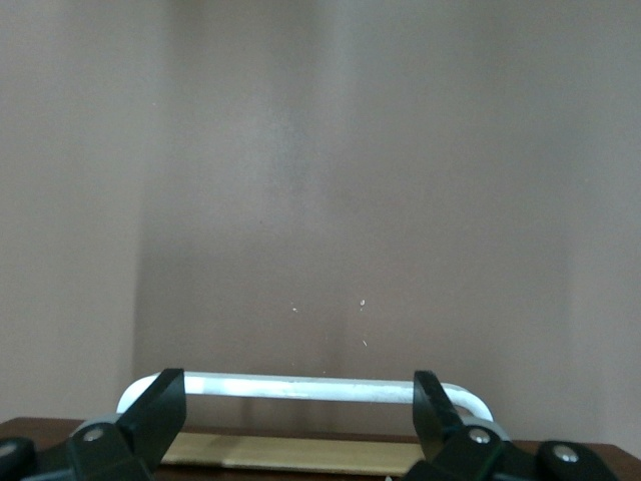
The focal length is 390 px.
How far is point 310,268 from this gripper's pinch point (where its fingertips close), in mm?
161

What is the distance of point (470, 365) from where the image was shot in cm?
31.1

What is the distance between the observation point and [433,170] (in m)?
0.318

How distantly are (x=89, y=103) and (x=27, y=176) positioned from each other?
0.082m

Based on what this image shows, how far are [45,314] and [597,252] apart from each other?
459mm

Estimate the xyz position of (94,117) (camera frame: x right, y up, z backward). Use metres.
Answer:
(-0.197, 0.109, -0.331)

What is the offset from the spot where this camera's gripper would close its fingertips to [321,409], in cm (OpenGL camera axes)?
(0.8, -7.1, -15.0)

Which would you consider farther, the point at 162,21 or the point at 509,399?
the point at 162,21

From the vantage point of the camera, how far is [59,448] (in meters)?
0.106

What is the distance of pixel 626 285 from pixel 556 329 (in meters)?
0.066

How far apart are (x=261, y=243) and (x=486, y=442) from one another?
244mm

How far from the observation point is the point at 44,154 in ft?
1.085

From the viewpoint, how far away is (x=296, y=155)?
323 millimetres

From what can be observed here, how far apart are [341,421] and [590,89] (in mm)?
339

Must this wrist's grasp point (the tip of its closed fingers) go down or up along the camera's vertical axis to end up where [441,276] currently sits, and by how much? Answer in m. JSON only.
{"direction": "up", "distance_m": 0.037}

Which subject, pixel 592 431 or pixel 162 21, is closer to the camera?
pixel 592 431

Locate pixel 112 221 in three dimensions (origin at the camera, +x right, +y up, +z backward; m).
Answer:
(-0.178, 0.019, -0.326)

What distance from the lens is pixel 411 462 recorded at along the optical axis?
0.162 meters

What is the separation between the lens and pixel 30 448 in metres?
0.099

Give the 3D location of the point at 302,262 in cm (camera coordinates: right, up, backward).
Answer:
(-1.7, -1.4, -31.9)

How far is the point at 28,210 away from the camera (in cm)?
32.9

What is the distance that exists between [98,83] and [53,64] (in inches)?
1.72

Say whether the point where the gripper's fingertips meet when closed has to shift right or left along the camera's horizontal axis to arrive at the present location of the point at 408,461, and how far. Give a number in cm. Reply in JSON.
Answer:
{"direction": "right", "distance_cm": 4.6}

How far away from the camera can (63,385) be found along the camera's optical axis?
32.2 centimetres
